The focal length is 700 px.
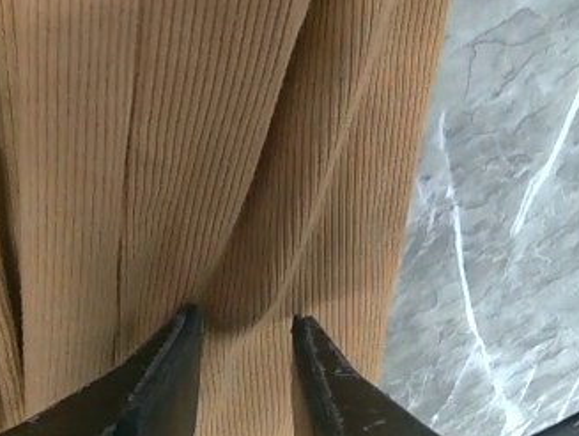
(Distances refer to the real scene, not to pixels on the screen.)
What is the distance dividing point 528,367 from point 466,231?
0.07 metres

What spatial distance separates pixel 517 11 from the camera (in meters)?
0.15

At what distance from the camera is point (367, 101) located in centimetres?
14.2

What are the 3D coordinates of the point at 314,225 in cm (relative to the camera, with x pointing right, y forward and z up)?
(0.5, 15.0, -0.2)

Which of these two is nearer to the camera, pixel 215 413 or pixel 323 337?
pixel 323 337

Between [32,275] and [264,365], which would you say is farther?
[264,365]

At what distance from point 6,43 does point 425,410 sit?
0.533 feet

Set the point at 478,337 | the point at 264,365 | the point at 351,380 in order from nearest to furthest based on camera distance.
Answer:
the point at 351,380 < the point at 264,365 < the point at 478,337

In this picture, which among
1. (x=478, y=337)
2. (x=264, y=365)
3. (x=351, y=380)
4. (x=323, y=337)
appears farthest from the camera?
(x=478, y=337)

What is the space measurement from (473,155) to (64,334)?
0.10 metres

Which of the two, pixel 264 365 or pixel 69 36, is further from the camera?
pixel 264 365

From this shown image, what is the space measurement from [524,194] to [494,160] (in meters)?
0.02

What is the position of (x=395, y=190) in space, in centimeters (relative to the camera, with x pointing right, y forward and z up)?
(2.4, 15.7, 0.6)

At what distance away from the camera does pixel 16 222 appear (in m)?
0.13

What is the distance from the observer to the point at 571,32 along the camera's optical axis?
157 mm

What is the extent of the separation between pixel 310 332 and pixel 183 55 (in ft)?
0.18

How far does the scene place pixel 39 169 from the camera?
0.400 ft

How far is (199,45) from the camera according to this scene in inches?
4.72

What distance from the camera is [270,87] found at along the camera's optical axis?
0.420 feet

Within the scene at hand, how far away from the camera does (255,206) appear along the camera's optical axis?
143 mm

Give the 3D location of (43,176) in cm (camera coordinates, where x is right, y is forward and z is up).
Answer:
(-4.4, 12.3, 0.7)

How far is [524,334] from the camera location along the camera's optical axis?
0.21 metres

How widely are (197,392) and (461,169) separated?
0.263ft
